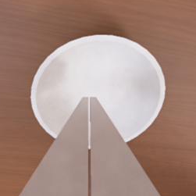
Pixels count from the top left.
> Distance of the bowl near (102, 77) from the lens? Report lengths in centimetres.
14.2 cm
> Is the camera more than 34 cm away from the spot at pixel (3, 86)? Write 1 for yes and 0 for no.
0
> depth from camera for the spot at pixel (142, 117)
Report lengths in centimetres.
14.7 cm
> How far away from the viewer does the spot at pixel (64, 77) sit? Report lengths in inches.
5.4 in
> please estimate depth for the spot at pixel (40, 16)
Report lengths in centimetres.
11.8 cm
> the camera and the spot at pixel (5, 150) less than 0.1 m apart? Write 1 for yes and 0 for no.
0
